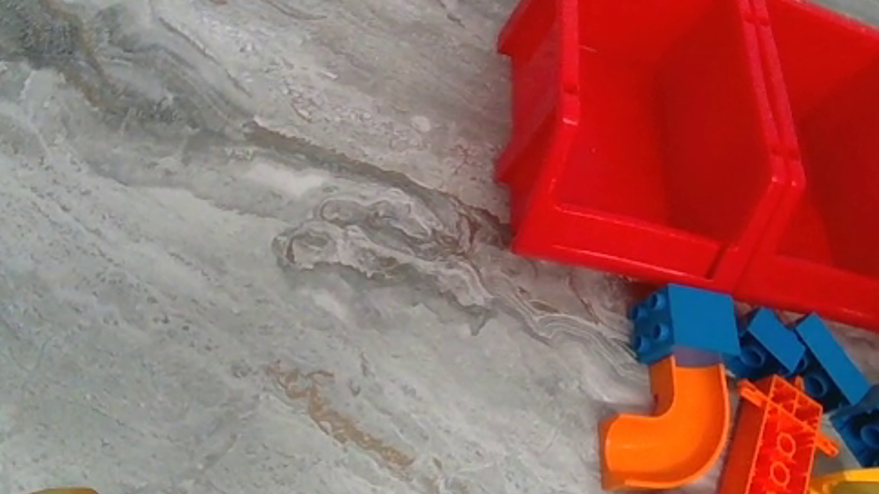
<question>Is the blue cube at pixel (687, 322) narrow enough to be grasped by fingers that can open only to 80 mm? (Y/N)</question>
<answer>Y</answer>
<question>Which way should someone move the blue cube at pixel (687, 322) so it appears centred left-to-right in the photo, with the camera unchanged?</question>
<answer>left</answer>
